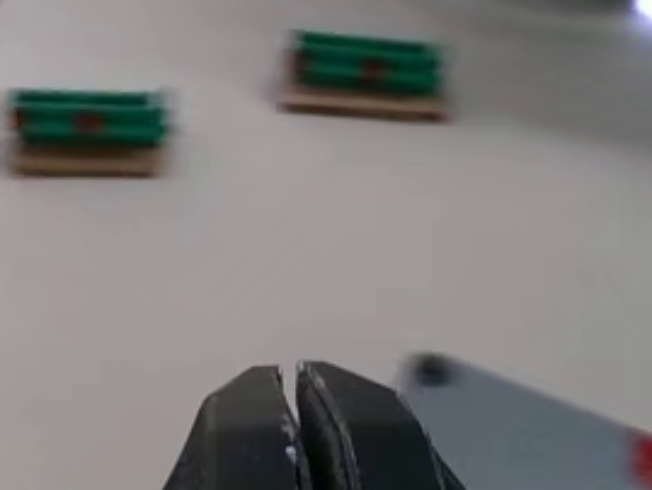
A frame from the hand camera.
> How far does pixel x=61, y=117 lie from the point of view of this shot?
10.5 in
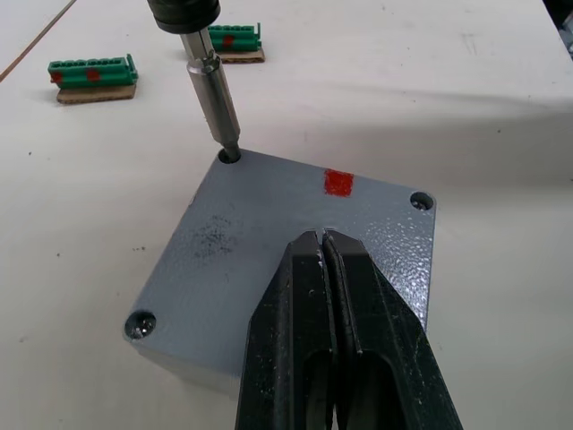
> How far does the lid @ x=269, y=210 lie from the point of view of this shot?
4.3 in
